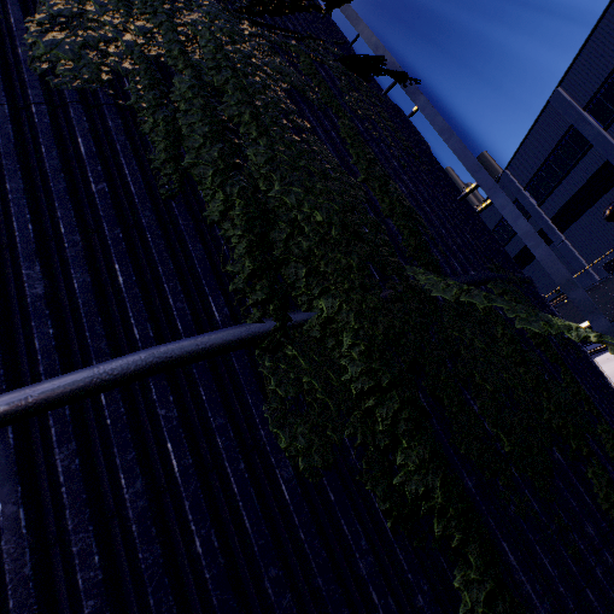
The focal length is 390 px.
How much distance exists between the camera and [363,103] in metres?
4.27

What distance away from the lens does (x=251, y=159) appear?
2.55 meters

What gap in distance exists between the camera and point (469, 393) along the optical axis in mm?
2397

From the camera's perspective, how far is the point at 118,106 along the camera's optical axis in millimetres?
2436

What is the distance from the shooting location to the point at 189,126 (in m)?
2.51

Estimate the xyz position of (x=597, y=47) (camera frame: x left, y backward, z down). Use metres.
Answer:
(-16.45, -20.03, -14.68)

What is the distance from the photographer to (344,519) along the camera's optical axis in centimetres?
173

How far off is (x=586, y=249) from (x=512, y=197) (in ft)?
24.7

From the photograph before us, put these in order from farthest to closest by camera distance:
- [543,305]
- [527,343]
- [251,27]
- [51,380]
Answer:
[543,305], [251,27], [527,343], [51,380]

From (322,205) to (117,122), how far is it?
1.37 metres

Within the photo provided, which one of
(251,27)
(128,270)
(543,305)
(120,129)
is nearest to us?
(128,270)

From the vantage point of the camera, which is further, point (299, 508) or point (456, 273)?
point (456, 273)

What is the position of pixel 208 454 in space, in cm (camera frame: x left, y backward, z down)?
(40, -166, 60)

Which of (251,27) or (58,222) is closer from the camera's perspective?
(58,222)

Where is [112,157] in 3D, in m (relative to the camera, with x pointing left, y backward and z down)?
(1.12, -2.22, -0.87)

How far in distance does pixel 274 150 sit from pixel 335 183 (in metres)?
0.49

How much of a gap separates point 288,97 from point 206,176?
152 cm

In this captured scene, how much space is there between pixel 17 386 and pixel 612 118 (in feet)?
97.1

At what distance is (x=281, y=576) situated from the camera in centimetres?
155

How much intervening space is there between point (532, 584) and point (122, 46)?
13.2 ft

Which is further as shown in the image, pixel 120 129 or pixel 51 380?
pixel 120 129

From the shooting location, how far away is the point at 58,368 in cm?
165

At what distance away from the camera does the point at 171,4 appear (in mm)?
3072
